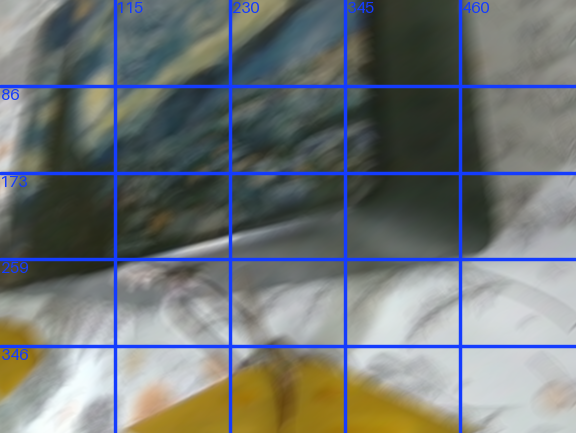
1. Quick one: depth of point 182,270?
22.3 cm.
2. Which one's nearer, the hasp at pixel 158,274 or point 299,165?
Point 299,165.
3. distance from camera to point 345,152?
16.0 cm.
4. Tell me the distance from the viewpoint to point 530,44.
22.1 cm.
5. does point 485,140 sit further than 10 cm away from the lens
Yes.
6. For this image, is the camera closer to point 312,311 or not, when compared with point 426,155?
No.
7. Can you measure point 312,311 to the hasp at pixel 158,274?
7.6 cm.
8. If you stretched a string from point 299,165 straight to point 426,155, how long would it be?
3.9 cm.
